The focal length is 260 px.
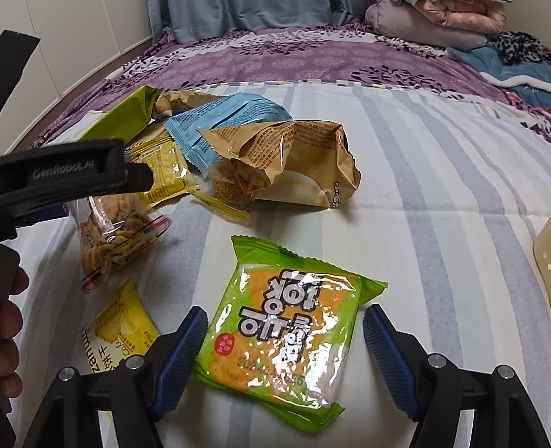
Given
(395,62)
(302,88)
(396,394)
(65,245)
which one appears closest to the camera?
(396,394)

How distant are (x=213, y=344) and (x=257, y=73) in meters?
0.675

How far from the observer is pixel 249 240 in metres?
0.136

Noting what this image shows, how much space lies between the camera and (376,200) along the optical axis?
166 mm

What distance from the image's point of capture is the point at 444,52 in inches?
30.13

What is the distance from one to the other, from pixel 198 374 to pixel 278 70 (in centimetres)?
69.6

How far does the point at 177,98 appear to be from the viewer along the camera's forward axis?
0.839 ft

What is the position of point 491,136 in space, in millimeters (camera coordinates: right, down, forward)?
(271, -118, 231)

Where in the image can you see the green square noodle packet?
(282, 338)

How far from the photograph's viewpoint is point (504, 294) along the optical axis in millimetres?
107

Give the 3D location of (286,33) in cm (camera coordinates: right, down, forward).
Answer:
(3.9, -85.1, 93.5)

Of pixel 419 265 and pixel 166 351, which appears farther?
pixel 419 265

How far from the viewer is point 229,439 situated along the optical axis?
85mm

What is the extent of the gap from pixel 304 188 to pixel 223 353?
4.11 inches

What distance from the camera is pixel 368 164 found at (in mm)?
194

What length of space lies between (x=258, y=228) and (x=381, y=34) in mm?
1242

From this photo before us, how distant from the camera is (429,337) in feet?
0.340

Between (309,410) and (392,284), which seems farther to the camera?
(392,284)

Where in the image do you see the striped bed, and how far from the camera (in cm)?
(434, 215), 15.2 cm
